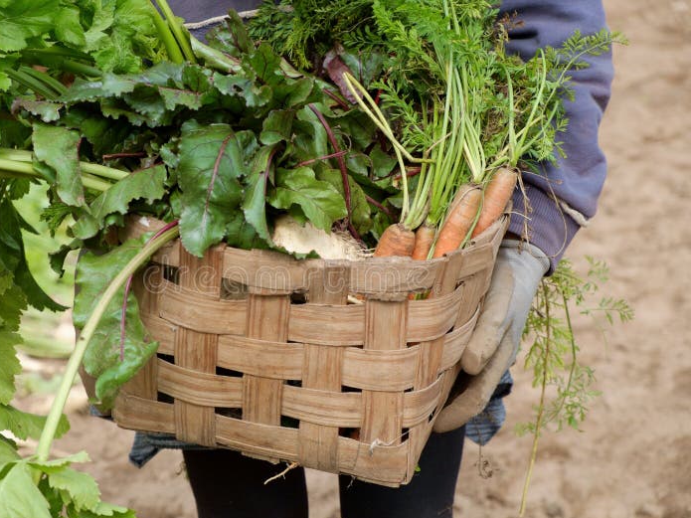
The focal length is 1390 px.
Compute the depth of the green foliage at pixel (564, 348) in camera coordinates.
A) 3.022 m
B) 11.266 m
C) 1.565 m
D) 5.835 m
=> C) 1.565 m
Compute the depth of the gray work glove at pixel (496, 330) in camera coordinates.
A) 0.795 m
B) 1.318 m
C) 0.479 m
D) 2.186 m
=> B) 1.318 m
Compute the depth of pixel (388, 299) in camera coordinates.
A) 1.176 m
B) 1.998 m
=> A) 1.176 m
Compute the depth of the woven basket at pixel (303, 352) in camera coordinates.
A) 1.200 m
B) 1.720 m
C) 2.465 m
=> A) 1.200 m
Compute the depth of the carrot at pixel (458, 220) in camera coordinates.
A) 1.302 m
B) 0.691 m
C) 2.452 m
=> A) 1.302 m
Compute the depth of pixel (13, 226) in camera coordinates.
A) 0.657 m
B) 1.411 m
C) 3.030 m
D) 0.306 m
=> B) 1.411 m
